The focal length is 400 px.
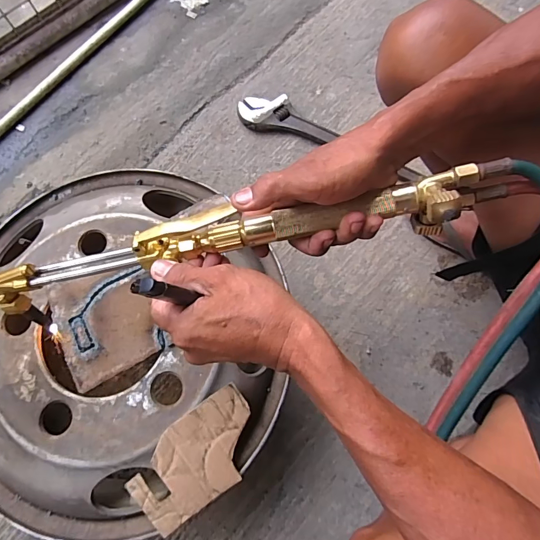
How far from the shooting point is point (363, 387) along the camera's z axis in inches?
10.94

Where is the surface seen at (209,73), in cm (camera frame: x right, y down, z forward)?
(-12.5, -40.4, 76.5)

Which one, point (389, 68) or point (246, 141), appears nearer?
point (389, 68)

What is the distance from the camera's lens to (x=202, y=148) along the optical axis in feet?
2.410

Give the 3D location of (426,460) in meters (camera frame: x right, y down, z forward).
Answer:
(0.096, 0.116, 0.263)

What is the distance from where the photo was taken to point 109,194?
1.685 ft

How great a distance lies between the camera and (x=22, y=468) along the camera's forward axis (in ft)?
1.433

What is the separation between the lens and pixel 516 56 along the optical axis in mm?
301

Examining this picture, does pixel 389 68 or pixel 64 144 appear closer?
pixel 389 68

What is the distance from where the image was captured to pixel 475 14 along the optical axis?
35.1 cm

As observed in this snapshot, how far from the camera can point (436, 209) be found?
0.303m

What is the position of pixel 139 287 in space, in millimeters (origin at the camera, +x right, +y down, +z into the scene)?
(-88, 10, 265)

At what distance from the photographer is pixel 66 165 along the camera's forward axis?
2.315ft

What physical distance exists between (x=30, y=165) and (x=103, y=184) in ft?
0.947

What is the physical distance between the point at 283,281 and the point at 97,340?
0.747 feet

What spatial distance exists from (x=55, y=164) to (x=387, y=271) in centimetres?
63.5

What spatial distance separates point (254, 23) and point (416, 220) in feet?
2.217

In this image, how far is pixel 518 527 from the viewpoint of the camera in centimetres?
24.8

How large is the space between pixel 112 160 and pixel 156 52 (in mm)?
271

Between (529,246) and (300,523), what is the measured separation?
1.566ft

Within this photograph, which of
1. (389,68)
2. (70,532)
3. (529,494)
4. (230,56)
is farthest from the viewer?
(230,56)

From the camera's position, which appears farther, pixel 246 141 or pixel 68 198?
pixel 246 141

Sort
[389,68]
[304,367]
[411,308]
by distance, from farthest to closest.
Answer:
1. [411,308]
2. [389,68]
3. [304,367]
